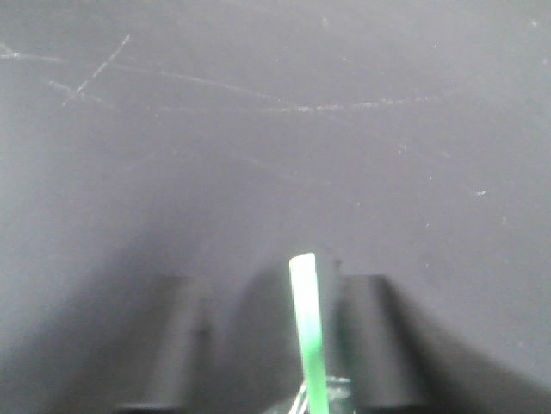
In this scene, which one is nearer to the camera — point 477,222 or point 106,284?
point 106,284

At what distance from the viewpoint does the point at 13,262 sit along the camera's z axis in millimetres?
165

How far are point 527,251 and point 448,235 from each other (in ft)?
0.146

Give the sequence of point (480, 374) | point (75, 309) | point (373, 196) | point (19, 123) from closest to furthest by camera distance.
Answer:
point (480, 374), point (75, 309), point (19, 123), point (373, 196)

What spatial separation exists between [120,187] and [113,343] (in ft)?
0.209

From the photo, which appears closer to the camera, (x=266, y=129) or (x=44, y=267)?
(x=44, y=267)

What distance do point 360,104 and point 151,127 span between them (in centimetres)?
10.7

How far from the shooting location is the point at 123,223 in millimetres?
175

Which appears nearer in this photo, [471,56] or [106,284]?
[106,284]

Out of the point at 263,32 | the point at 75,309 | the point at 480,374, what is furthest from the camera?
the point at 263,32

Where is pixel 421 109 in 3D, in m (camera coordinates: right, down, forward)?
(0.081, -0.047, 0.238)

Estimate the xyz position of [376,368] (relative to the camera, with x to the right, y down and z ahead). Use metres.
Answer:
(0.018, 0.031, 0.077)

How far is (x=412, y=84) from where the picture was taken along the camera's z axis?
0.800 ft

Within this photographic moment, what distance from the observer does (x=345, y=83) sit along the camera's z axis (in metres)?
0.232

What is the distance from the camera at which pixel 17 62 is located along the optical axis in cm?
19.8

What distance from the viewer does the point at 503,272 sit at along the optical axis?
21.4 cm

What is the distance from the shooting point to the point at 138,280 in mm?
170

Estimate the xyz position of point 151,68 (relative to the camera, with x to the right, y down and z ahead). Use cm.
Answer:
(-6.0, -6.0, 20.6)

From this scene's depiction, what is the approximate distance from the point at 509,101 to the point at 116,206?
23.9 cm

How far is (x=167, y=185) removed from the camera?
0.187m

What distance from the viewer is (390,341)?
0.084m

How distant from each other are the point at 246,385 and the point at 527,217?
0.175 meters

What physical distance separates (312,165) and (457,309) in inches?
3.77
